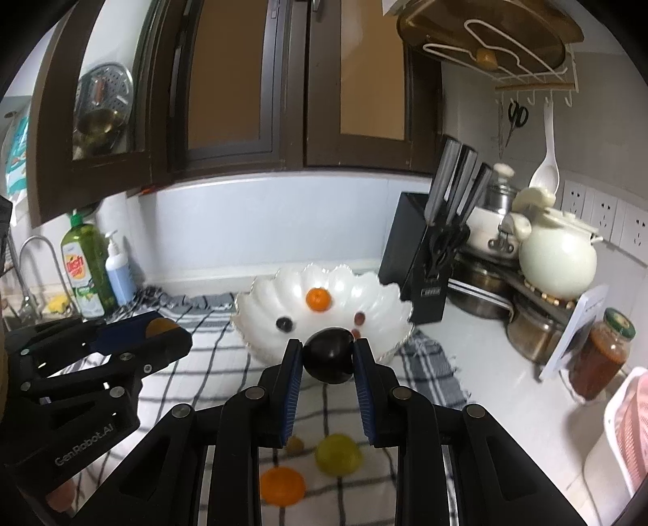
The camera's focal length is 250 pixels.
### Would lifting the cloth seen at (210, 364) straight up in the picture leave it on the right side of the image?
No.

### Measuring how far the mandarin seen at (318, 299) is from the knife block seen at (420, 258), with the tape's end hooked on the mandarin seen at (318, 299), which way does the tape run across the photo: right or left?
Right.

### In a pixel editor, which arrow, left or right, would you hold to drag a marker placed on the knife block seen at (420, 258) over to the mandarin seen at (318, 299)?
Left.

